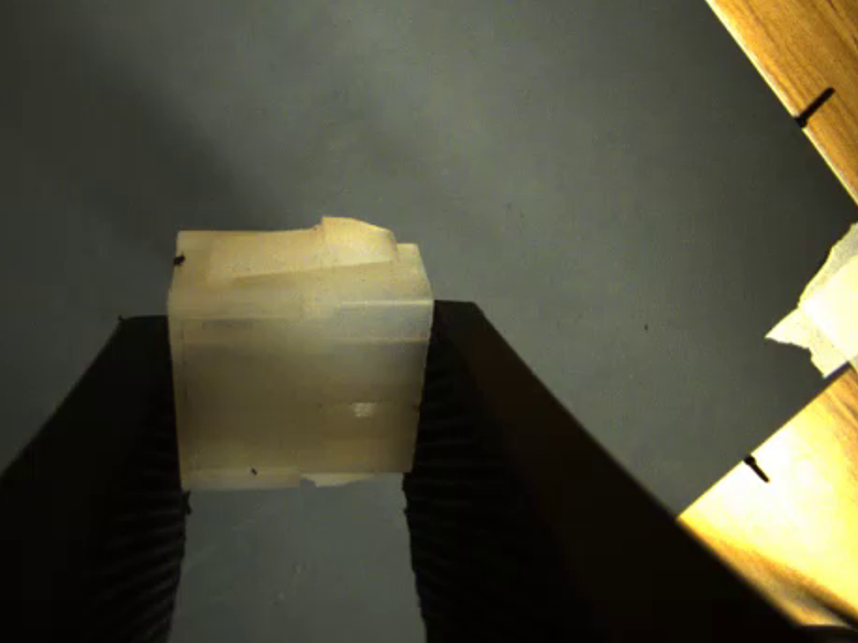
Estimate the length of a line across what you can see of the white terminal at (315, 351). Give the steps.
True size ~ 2.7 cm
Opposite edges: (174, 360), (428, 345)
Apparent size = sqrt((428 - 174)**2 + (360 - 345)**2) = 254 px
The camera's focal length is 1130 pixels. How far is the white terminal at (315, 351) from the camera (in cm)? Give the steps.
Depth = focal length * true size / apparent size = 1130 * 2.7 / 254 = 12.0 cm
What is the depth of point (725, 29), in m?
0.265
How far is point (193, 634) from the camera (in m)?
0.296
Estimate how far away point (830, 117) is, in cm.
27.6
